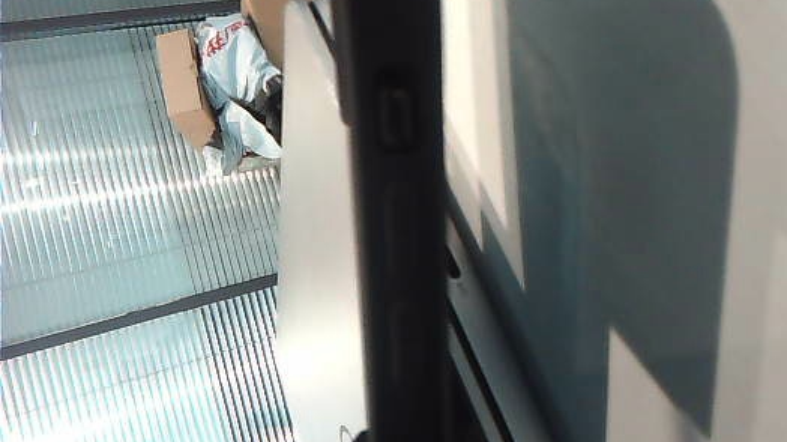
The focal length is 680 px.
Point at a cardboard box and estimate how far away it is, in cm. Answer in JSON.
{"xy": [188, 110], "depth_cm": 189.6}
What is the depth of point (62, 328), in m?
2.003
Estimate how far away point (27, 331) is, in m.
1.976
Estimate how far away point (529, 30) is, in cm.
13.2
